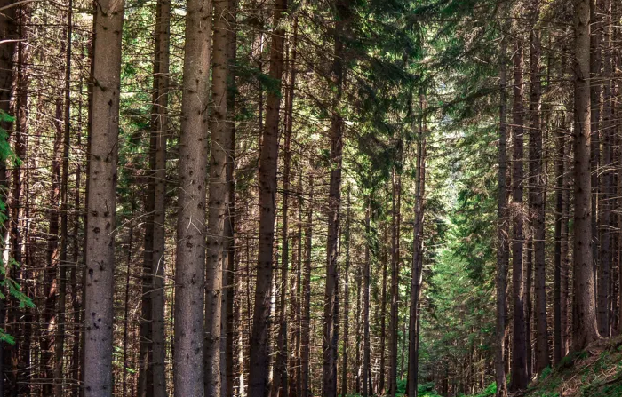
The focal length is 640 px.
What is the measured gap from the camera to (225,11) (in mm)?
11837

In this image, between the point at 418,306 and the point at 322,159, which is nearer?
the point at 322,159

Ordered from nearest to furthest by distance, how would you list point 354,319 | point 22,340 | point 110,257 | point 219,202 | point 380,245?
point 110,257, point 219,202, point 22,340, point 380,245, point 354,319

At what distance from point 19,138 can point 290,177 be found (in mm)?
7501

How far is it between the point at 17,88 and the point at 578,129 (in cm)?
1332

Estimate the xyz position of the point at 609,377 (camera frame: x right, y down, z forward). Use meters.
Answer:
(6.41, 3.85, 12.94)

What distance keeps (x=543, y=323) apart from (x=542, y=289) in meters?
1.13

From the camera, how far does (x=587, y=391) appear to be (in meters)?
12.6

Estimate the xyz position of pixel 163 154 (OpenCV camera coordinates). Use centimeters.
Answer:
(-280, -83, 1312)

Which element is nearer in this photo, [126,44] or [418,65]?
[126,44]

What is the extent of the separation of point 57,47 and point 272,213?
21.4ft

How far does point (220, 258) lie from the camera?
12.3 m

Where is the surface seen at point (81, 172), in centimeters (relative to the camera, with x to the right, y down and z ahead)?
(-647, -71, 1963)

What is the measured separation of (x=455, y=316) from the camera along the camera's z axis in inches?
1774

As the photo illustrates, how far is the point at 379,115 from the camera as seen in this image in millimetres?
17055

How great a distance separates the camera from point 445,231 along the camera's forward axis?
33421mm

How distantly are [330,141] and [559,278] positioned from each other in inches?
412

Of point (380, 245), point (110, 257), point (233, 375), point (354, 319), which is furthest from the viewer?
point (354, 319)

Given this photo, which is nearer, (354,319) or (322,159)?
(322,159)

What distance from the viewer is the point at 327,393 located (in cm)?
2326

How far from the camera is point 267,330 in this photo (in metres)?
17.2

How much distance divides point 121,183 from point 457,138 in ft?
51.5

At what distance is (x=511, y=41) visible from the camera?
1895cm
